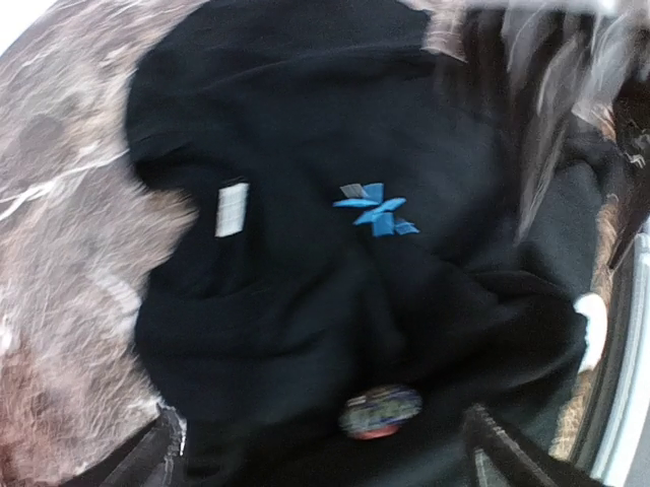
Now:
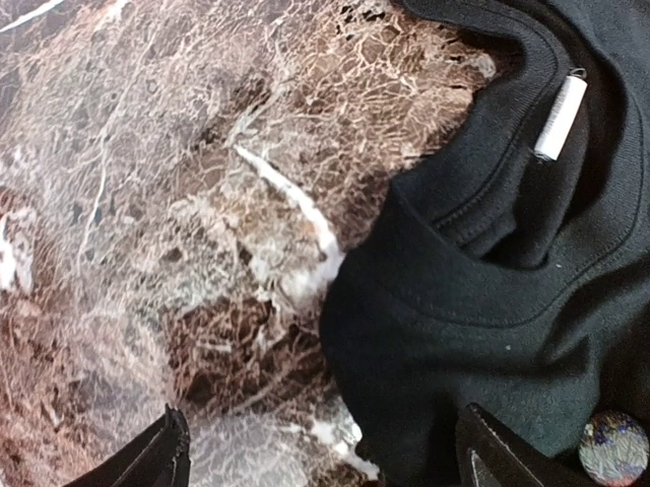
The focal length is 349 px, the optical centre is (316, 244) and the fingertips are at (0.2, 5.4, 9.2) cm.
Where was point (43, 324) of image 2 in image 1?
[24, 366]
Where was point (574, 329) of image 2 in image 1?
[291, 325]
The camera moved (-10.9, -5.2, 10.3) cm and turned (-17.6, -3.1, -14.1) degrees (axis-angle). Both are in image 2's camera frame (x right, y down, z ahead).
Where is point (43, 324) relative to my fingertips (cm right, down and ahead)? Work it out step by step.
Same point in image 1: (24, 366)
Lens distortion: too large to triangulate
Depth ≈ 9.5 cm
Right of the camera ≈ -9.7 cm
Down from the camera ≈ 2.8 cm
From the fingertips = (right, down, depth) − fingertips = (-9.7, 2.8, 9.5) − (0.2, 5.4, 9.2) = (-9.9, -2.6, 0.3) cm
Would the fingertips close on that exact spot? no
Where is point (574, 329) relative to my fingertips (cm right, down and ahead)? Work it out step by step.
Same point in image 1: (291, 325)
Lens distortion: too large to triangulate
Depth ≈ 10.2 cm
Right of the camera ≈ 9.6 cm
Down from the camera ≈ 3.1 cm
From the fingertips = (right, down, depth) − fingertips = (9.6, 3.1, 10.2) − (0.2, 5.4, 9.2) = (9.4, -2.3, 1.0) cm
Would the fingertips close on that exact spot? no
